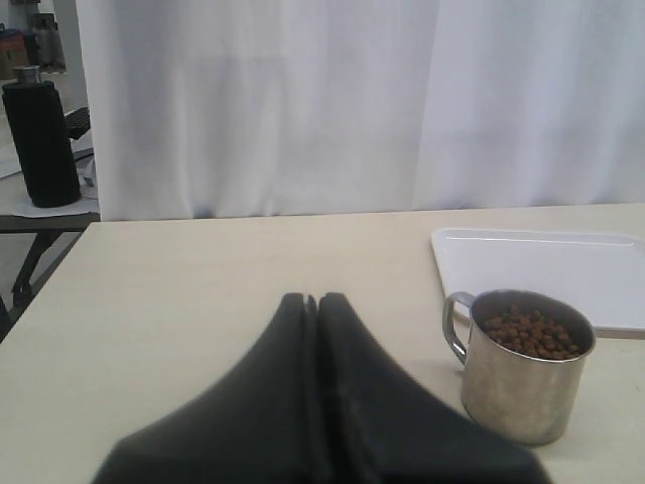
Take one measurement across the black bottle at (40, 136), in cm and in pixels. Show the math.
Actual size ≈ 19.9 cm
Edge pixels: (23, 68), (58, 206)
Size in the image = √((58 − 23)² + (206 − 68)²) = 142 px
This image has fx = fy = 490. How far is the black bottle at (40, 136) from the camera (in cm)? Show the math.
Distance from the camera = focal length × actual size ÷ size in the image = 490 × 19.9 ÷ 142 = 68.7 cm
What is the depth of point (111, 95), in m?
0.61
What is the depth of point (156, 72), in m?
0.60
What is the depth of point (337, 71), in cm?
62.3
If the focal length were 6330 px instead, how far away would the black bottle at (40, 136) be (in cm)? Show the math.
Distance from the camera = focal length × actual size ÷ size in the image = 6330 × 19.9 ÷ 142 = 887.1 cm
